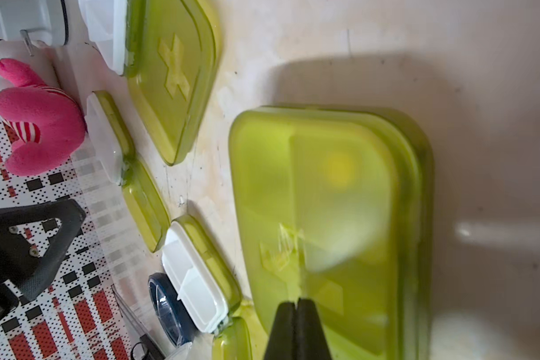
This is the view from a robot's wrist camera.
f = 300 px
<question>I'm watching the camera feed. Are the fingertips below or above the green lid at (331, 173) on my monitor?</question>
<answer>below</answer>
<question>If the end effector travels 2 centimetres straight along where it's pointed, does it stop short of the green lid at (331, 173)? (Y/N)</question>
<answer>N</answer>
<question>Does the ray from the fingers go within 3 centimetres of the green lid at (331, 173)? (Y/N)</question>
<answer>N</answer>
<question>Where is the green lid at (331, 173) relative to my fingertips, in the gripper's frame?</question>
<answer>right 1.0 centimetres, then up 4.9 centimetres, then forward 0.7 centimetres</answer>
